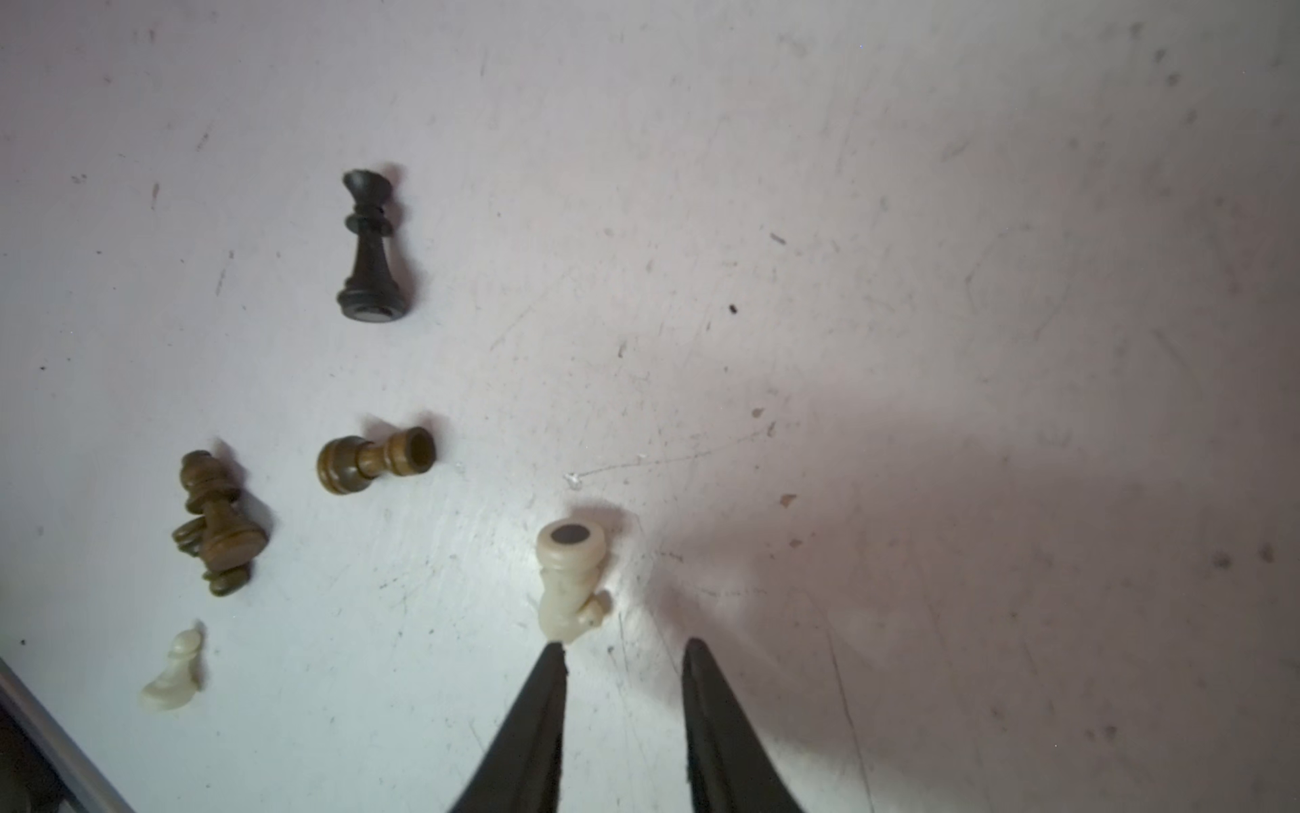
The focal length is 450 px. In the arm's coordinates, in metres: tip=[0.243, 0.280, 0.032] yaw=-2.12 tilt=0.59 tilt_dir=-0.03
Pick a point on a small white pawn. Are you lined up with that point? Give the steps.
Small white pawn: pixel (173, 687)
Where the gripper would land: (660, 616)
Offset right in the picture: about -0.189 m
Offset up in the picture: about -0.048 m
Picture right, in the arm's axes = (cos(yaw), sin(yaw)) = (cos(-2.12), sin(-2.12)) = (-0.522, -0.853)
Picture up, in the arm's axes = (-sin(yaw), cos(yaw)) = (0.853, -0.522)
Move = offset right * picture right + offset up * picture up = -0.189 * (-0.522, -0.853) + (-0.048) * (0.853, -0.522) = (0.058, 0.186) m
Goal = tip + move = (0.243, 0.280) + (0.058, 0.186) = (0.301, 0.466) m
Distance to move = sqrt(0.058^2 + 0.186^2) = 0.195 m
Lined up (within 0.02 m)? 0.195 >= 0.02, so no
